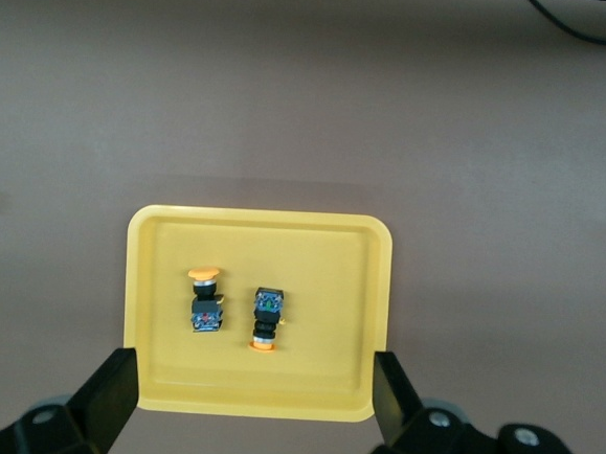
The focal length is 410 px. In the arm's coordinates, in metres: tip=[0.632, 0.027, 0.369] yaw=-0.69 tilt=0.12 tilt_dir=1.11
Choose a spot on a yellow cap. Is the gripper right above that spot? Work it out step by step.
Yellow cap: pixel (203, 274)
Spot straight below the gripper: (283, 260)
Error right in the image: about -0.099 m
Error up in the image: about -0.014 m
Image right, in the arm's axes = (cos(yaw), sin(yaw)) = (cos(-0.69), sin(-0.69)) = (0.771, -0.637)
Image up, in the arm's axes = (-sin(yaw), cos(yaw)) = (0.637, 0.771)
Move = error right * image right + error up * image up = -0.099 * (0.771, -0.637) + (-0.014) * (0.637, 0.771) = (-0.085, 0.052) m
Goal = tip + move = (0.632, 0.027) + (-0.085, 0.052) = (0.547, 0.079) m
Length of the move = sqrt((-0.085)^2 + 0.052^2) = 0.100 m
Lined up (within 0.02 m)? 0.100 >= 0.02, so no
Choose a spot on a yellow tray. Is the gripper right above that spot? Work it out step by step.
Yellow tray: pixel (329, 259)
Spot straight below the gripper: (283, 260)
Error right in the image: about 0.060 m
Error up in the image: about -0.001 m
Image right, in the arm's axes = (cos(yaw), sin(yaw)) = (cos(-0.69), sin(-0.69)) = (0.771, -0.637)
Image up, in the arm's axes = (-sin(yaw), cos(yaw)) = (0.637, 0.771)
Move = error right * image right + error up * image up = 0.060 * (0.771, -0.637) + (-0.001) * (0.637, 0.771) = (0.046, -0.039) m
Goal = tip + move = (0.632, 0.027) + (0.046, -0.039) = (0.678, -0.012) m
Length of the move = sqrt(0.046^2 + (-0.039)^2) = 0.060 m
Lined up (within 0.02 m)? 0.060 >= 0.02, so no
